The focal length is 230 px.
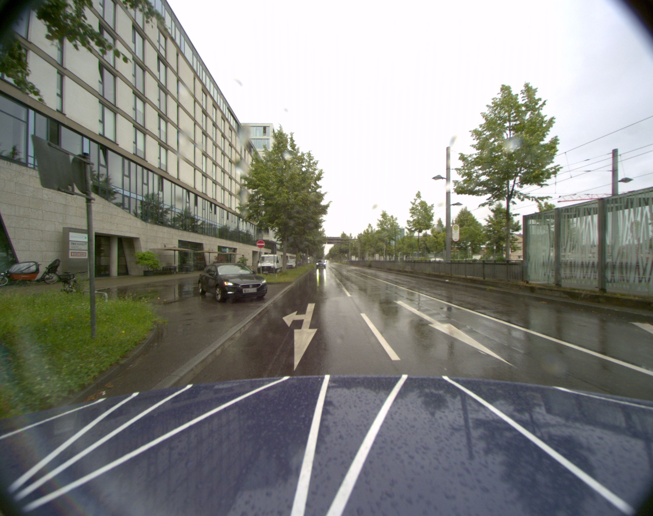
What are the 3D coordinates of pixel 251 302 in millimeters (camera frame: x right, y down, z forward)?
(-2975, 1608, 8890)

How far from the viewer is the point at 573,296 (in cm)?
700

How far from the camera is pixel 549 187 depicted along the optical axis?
8.66 m

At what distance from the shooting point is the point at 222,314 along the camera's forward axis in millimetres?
6976

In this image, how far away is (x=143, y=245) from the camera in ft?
68.3

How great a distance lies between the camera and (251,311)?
753cm

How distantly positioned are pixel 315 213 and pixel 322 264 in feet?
86.6

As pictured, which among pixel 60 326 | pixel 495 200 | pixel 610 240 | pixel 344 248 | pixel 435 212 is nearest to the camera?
pixel 60 326

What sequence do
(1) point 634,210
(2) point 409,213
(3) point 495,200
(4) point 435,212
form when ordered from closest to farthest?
(1) point 634,210 → (3) point 495,200 → (4) point 435,212 → (2) point 409,213

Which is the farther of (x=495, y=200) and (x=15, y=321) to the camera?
(x=495, y=200)

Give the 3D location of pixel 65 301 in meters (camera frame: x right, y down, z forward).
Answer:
(-7.54, 1.18, 6.60)

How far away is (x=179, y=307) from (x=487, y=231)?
164ft

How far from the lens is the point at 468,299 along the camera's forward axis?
40.2 feet

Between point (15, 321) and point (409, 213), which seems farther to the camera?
point (409, 213)

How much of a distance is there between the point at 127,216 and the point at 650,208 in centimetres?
2809

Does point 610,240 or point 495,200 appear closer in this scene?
point 610,240

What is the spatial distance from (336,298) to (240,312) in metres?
3.80

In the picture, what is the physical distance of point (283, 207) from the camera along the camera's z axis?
16.6 metres

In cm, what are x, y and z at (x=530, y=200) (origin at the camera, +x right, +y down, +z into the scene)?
(864, -257, 976)

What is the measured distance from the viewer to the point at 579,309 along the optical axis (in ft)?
20.7

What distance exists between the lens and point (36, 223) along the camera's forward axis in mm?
13106

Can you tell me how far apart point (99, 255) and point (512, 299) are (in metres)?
27.8

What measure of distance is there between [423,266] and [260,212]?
559 inches
